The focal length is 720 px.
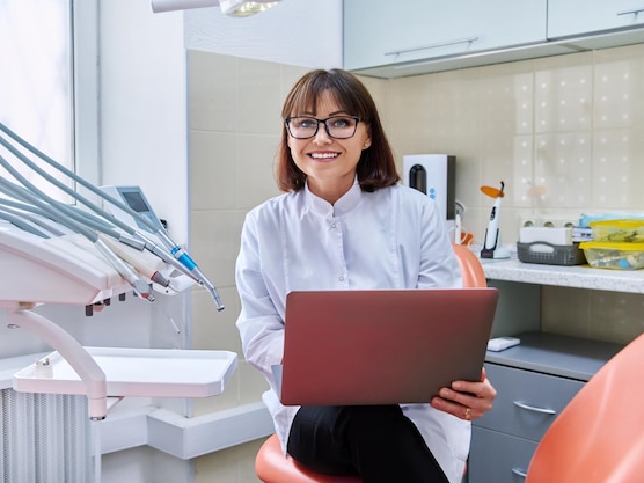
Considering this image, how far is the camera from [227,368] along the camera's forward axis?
1130mm

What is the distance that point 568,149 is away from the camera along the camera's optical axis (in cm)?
244

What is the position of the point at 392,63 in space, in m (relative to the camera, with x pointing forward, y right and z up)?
(2.63, 0.25, 0.65)

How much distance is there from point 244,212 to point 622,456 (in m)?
1.61

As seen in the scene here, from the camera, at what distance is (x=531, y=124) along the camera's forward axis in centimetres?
253

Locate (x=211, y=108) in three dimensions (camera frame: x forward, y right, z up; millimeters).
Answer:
(2337, -356, 429)

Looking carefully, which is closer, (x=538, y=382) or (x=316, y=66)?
(x=538, y=382)

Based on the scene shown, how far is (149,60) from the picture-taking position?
94.8 inches

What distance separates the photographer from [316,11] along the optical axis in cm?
270

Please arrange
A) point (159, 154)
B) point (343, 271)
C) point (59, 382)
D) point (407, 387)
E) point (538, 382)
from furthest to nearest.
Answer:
point (159, 154), point (538, 382), point (343, 271), point (407, 387), point (59, 382)

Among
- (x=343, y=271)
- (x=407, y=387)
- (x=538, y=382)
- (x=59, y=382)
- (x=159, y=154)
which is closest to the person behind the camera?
(x=59, y=382)

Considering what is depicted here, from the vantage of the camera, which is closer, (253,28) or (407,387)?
(407,387)

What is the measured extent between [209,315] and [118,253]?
1469 mm

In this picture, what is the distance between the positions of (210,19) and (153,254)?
1550 millimetres

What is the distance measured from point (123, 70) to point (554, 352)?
5.53 feet

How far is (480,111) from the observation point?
8.74ft

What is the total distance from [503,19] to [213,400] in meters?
1.55

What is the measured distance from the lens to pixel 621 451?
1078 millimetres

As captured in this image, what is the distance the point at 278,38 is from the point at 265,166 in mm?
461

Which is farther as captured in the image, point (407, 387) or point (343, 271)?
point (343, 271)

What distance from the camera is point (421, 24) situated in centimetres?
252

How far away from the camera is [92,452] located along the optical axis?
7.27ft

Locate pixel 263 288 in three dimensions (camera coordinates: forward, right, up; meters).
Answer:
(1.67, -0.13, -0.11)
